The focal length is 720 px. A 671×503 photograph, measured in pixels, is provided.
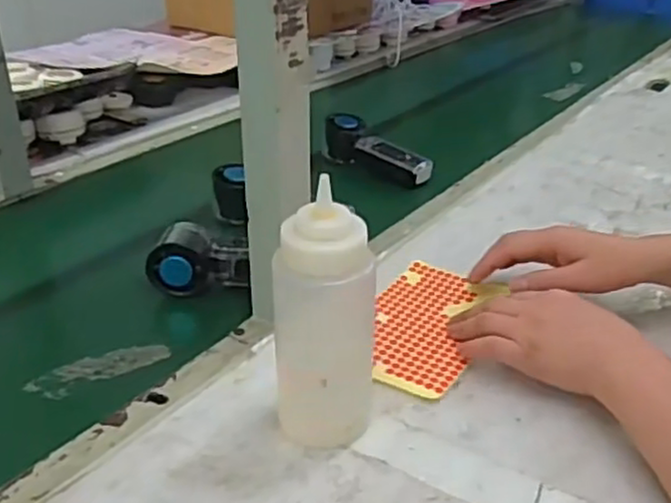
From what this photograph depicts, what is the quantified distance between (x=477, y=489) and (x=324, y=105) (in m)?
1.124

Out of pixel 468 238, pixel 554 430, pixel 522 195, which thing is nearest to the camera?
pixel 554 430

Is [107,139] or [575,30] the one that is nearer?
[107,139]

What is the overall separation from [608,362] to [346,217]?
0.739 feet

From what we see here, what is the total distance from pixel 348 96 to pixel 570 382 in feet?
3.659

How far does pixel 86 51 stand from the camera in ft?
4.558

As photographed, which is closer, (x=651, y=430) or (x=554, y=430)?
(x=651, y=430)

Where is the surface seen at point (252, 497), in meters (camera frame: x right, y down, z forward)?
(-0.055, 0.163, 0.480)

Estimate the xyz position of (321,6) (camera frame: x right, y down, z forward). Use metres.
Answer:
(-0.028, -0.510, 1.501)

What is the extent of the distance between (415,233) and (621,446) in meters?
0.380

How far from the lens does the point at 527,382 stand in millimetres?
570

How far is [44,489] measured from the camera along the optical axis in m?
0.497

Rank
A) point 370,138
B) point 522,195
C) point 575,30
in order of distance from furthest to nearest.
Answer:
point 575,30 > point 370,138 > point 522,195

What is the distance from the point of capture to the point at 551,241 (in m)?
0.640

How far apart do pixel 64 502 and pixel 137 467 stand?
0.163ft

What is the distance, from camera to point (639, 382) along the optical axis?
49.5 cm

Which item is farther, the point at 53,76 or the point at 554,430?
the point at 53,76

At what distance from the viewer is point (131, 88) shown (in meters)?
1.221

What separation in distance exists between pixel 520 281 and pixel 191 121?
71.5cm

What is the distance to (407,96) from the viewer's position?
5.607 ft

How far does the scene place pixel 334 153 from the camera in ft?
3.423

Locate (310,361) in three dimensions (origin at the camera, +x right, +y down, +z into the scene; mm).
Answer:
(-16, 73, 478)

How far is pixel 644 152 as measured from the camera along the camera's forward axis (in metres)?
1.067
